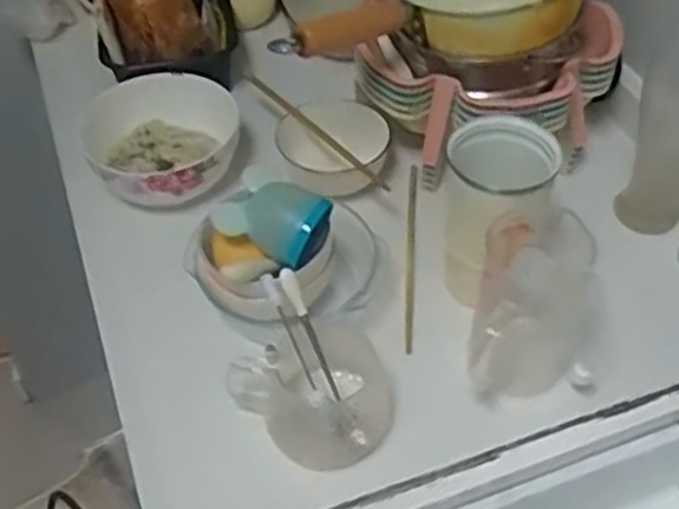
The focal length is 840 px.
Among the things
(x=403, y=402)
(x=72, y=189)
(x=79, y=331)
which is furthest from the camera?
(x=79, y=331)

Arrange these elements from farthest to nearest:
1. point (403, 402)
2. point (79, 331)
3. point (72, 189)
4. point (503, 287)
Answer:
point (79, 331) > point (72, 189) > point (403, 402) > point (503, 287)

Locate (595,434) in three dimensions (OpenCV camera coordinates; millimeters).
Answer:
(208, 146, 679)

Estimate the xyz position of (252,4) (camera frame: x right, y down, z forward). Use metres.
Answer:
(-0.104, -0.298, 0.995)

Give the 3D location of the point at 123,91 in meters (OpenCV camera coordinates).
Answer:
(-0.218, -0.165, 0.844)

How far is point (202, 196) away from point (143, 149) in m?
0.08

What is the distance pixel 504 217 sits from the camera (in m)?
0.65

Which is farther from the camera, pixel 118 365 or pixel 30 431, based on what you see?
pixel 30 431

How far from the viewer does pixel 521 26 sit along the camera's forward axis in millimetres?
755

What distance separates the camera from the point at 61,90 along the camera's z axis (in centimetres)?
86.2

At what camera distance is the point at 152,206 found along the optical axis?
31.96 inches

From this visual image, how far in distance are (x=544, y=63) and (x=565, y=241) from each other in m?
0.21

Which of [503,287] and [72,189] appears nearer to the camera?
[503,287]

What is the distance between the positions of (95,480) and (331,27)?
44.9 cm

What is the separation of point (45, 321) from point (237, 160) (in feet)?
3.08

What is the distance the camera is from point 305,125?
866 millimetres

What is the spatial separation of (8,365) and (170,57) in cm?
92.5

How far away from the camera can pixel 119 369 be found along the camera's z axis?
71.9cm

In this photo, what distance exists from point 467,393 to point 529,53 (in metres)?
0.32

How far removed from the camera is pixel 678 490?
2.449ft

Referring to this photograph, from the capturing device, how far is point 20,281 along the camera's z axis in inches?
62.90

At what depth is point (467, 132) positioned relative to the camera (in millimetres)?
678
